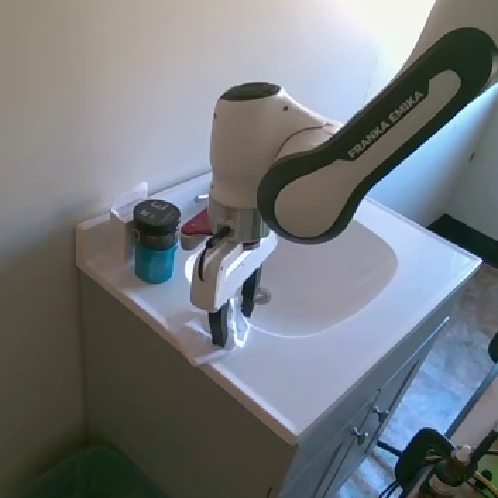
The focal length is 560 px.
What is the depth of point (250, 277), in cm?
82.7
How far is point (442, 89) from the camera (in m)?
0.50
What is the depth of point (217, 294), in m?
0.70
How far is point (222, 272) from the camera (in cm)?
68.9
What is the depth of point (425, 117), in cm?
50.9
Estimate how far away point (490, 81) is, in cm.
49.9
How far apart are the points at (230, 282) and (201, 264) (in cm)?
7.1
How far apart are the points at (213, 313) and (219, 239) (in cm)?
12.3
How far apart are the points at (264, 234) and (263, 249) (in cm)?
8.3
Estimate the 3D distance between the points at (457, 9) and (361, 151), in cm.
14.2
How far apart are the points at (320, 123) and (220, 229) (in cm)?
17.2
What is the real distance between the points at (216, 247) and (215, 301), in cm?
6.7
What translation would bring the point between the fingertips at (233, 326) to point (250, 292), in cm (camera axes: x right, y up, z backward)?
2.6, 5.1, -0.2
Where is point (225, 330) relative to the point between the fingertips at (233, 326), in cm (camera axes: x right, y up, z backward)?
-1.3, -0.4, 5.5
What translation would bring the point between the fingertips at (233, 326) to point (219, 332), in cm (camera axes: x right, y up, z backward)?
-2.1, -0.6, 5.5
